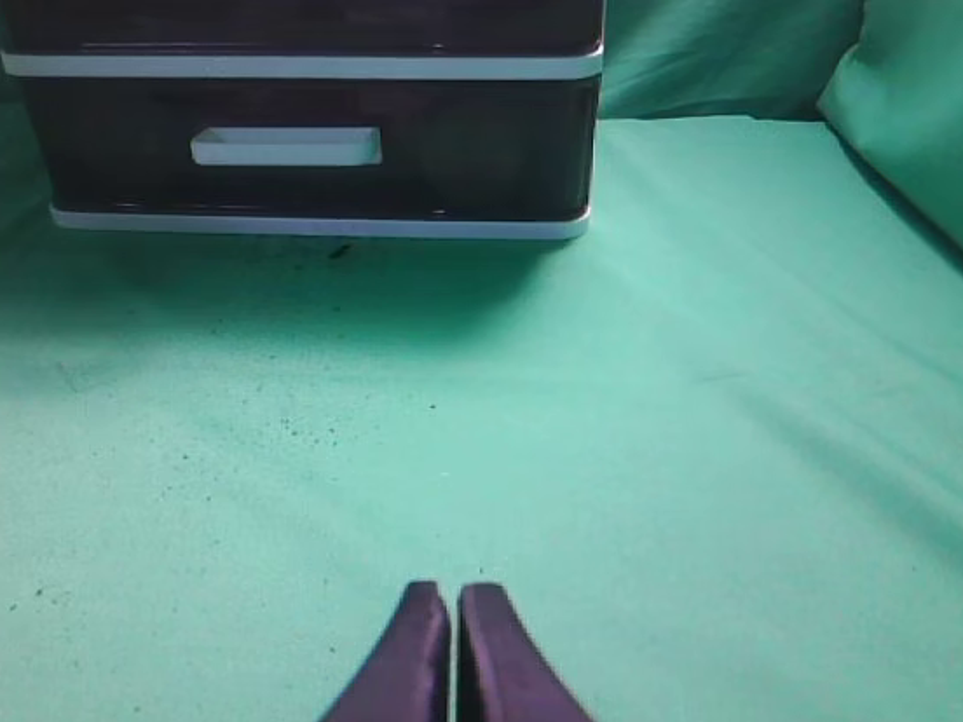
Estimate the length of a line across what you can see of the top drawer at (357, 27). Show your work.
True size ≈ 31.2 cm
Opposite edges: (7, 27), (601, 27)
Size in the image = 601 − 7 = 594 px
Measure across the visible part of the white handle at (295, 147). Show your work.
True size ≈ 9.8 cm
Opposite edges: (192, 147), (379, 147)
Size in the image = 379 − 192 = 187 px
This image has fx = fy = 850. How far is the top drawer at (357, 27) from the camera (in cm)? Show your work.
Depth = focal length × true size ÷ size in the image = 850 × 31.2 ÷ 594 = 44.6 cm
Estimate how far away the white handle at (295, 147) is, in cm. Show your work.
Depth = focal length × true size ÷ size in the image = 850 × 9.8 ÷ 187 = 44.5 cm
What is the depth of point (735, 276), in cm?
44.2
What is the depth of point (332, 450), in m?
0.340
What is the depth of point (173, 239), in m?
0.501
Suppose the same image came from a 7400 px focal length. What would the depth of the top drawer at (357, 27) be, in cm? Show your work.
Depth = focal length × true size ÷ size in the image = 7400 × 31.2 ÷ 594 = 388.7 cm
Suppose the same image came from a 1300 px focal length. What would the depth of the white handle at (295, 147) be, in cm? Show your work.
Depth = focal length × true size ÷ size in the image = 1300 × 9.8 ÷ 187 = 68.1 cm
